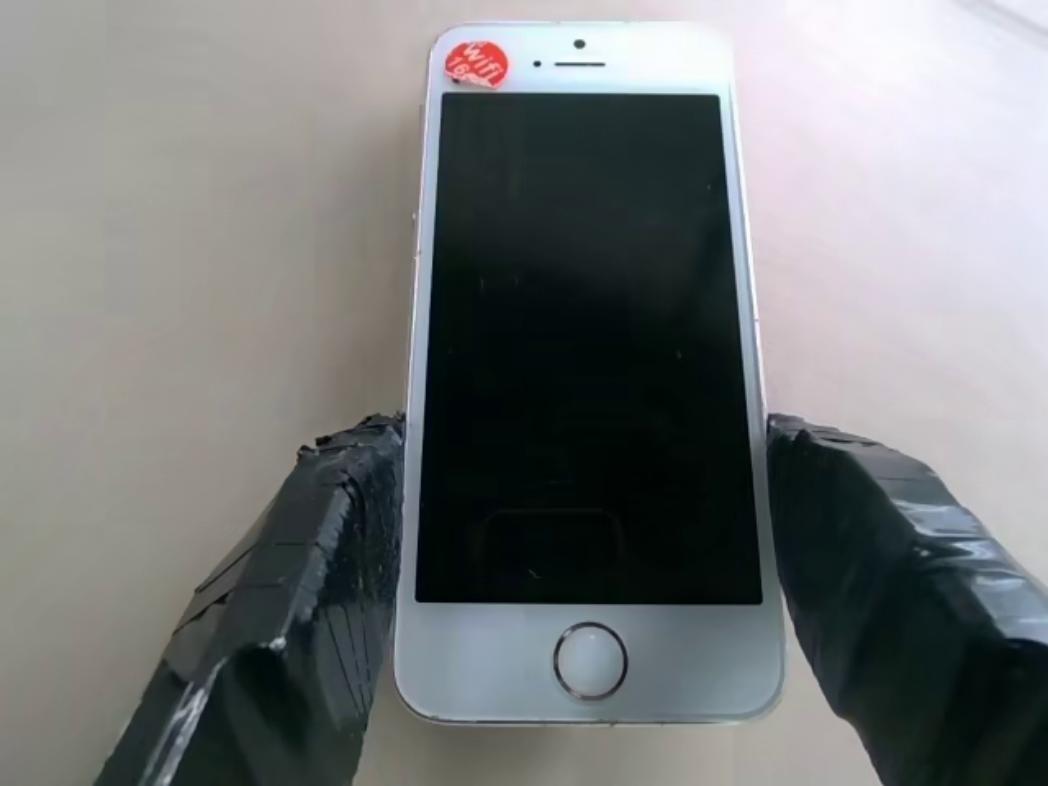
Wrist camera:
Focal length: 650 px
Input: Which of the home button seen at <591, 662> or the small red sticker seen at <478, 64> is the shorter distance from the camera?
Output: the home button
